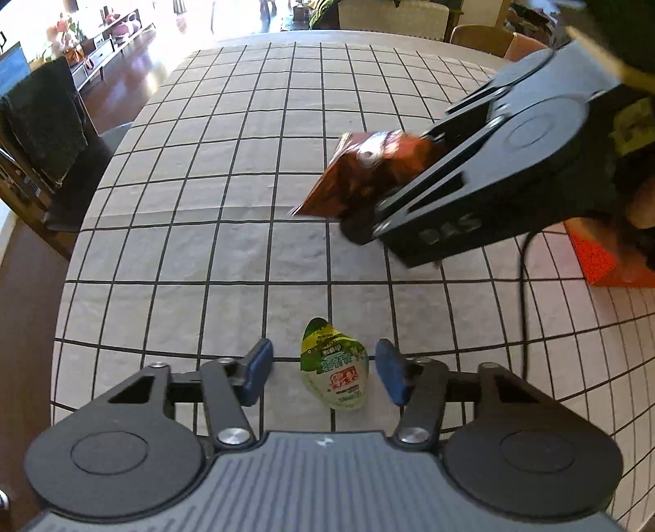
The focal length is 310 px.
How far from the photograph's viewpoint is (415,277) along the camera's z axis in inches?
7.72

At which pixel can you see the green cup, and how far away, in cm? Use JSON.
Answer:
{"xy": [334, 368], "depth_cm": 13.7}

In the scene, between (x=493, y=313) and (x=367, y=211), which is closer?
(x=367, y=211)

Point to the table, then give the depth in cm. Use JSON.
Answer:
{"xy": [254, 135], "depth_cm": 25.5}

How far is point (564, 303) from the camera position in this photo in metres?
0.191

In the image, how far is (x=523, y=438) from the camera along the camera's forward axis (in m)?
0.051

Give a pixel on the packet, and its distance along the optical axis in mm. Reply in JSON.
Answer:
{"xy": [369, 176], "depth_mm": 147}

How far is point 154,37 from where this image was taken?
2412 millimetres

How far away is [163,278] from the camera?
0.613 feet

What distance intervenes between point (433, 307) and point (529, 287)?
3.44 inches

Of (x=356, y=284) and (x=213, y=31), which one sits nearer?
(x=356, y=284)

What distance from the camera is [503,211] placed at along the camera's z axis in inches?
3.08

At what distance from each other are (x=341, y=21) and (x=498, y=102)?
72.67 inches

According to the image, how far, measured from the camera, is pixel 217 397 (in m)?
0.076

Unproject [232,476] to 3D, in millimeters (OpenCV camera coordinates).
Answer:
(-17, 38, 47)

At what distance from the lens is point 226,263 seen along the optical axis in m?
0.194

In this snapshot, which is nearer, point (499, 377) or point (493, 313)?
point (499, 377)

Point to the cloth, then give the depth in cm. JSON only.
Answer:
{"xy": [229, 246], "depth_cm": 20.1}

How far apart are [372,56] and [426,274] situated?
1.141ft

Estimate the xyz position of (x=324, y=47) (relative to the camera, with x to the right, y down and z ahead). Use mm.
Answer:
(-1, -335, 363)

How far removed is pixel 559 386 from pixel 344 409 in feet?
0.524

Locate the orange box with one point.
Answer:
(602, 262)
